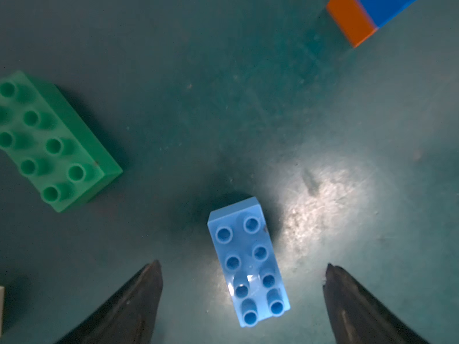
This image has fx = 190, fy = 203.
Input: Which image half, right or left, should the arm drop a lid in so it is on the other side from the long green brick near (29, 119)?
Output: right
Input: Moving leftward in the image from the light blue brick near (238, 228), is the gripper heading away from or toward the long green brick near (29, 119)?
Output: toward
